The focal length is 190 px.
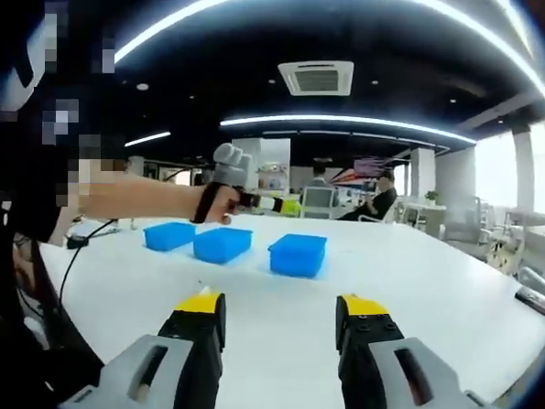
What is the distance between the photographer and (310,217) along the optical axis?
111.90 inches

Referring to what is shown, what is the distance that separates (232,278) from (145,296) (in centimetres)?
18.7

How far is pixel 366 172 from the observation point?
10.143 ft

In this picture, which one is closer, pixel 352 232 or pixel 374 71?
pixel 352 232

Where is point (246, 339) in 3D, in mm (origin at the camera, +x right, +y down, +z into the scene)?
(-35, 174, 202)

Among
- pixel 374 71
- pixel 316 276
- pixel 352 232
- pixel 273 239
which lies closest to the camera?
pixel 316 276

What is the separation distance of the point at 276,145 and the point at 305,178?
1077mm

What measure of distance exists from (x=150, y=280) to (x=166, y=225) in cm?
34.5

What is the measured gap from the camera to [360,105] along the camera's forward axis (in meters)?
2.916

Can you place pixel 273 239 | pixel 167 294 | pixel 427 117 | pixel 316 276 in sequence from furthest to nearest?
pixel 427 117 → pixel 273 239 → pixel 316 276 → pixel 167 294

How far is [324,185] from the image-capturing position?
2776mm

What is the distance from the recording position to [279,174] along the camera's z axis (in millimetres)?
4253

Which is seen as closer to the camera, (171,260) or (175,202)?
(175,202)

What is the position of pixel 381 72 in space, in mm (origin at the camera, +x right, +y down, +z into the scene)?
(1453, -1802, 1849)

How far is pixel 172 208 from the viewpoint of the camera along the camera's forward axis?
298 mm

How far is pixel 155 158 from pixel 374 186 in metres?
4.940

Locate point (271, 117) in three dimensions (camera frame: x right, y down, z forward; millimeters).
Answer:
(-31, -1805, 3724)

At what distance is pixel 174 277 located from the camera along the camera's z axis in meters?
0.353

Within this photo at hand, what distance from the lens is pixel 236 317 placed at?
0.249 metres

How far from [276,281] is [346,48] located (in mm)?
2449

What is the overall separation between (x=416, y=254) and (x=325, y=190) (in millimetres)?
2319

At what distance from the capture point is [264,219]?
1.147 metres

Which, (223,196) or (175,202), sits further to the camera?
(223,196)
